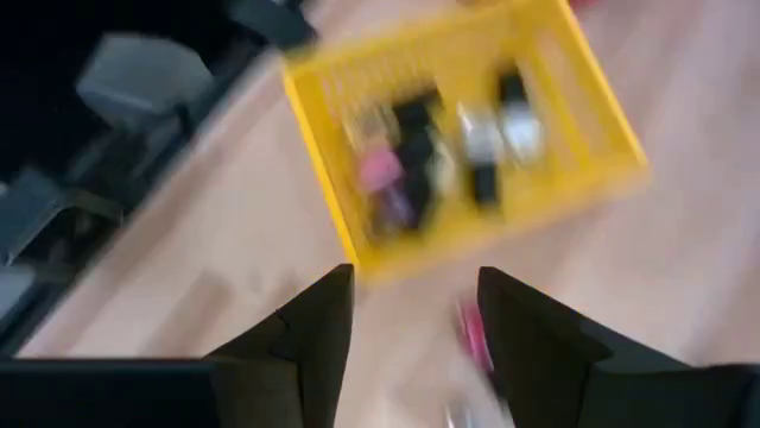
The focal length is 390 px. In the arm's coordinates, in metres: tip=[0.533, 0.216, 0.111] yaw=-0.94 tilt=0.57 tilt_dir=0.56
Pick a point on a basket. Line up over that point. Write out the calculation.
Basket: pixel (594, 107)
Spot straight below the gripper: (388, 290)
Gap right in the image ≈ 0.102 m
Gap up in the image ≈ 0.091 m
Image right, in the arm's axes = (cos(yaw), sin(yaw)) = (cos(-0.94), sin(-0.94)) = (0.590, -0.808)
Image up, in the arm's axes = (-sin(yaw), cos(yaw)) = (0.808, 0.590)
Move = gap right × image right + gap up × image up = 0.102 × (0.590, -0.808) + 0.091 × (0.808, 0.590) = (0.134, -0.029) m
Target = tip + move = (0.533, 0.216) + (0.134, -0.029) = (0.667, 0.187) m
Length of the move = √(0.134² + (-0.029)²) = 0.137 m
Lined up before moving (within 0.02 m)? 0.137 ≥ 0.02, so no
